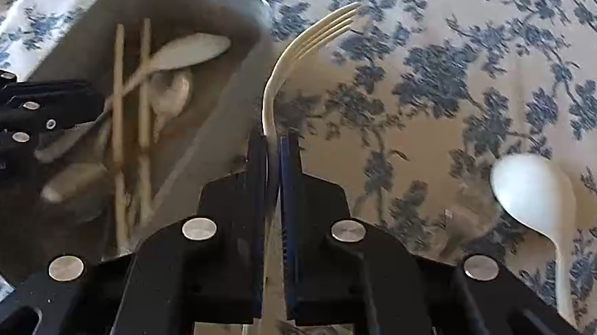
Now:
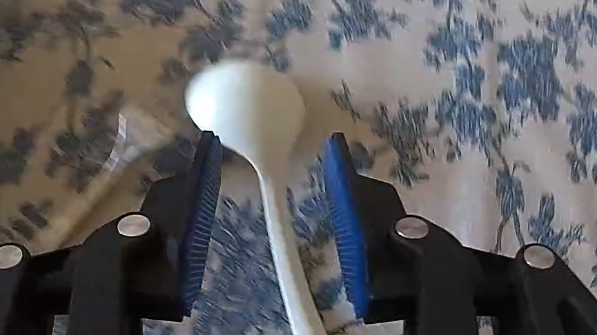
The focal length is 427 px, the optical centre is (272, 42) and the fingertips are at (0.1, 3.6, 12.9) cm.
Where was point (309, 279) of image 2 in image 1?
[579, 325]
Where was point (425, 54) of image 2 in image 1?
out of view
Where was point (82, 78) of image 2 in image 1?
[381, 171]
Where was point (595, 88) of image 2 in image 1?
out of view
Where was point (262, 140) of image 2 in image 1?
[562, 226]
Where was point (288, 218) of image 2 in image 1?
[568, 282]
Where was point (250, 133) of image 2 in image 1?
[557, 222]
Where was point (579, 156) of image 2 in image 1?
out of view
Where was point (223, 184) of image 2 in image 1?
[514, 258]
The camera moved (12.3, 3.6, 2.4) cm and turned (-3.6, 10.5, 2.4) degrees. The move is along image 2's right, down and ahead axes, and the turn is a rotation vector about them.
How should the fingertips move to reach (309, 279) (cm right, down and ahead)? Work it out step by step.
In image 1: (579, 325)
Lens distortion: too large to triangulate
Estimated depth ~ 15.6 cm
Right of the camera ~ 1.6 cm
Down from the camera ~ 9.8 cm
Offset = (right, down, depth) - fingertips = (1.6, 9.8, 15.6) - (0.1, 3.6, 12.9) = (1.5, 6.2, 2.7) cm
Would the fingertips close on that exact spot? no
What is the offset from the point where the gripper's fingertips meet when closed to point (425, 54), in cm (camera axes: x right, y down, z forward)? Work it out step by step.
In image 1: out of view, so can't triangulate
Estimated depth ~ 23.2 cm
Right of the camera ~ 8.7 cm
Down from the camera ~ 0.7 cm
Offset = (right, down, depth) - fingertips = (8.7, 0.7, 23.2) - (0.1, 3.6, 12.9) = (8.6, -2.9, 10.3) cm
Would the fingertips close on that exact spot? no
